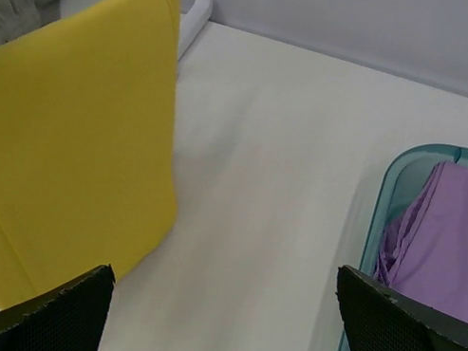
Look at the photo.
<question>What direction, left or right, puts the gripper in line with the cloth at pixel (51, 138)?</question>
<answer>Left</answer>
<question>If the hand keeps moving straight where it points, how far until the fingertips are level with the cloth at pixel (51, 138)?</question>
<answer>13.3 cm</answer>
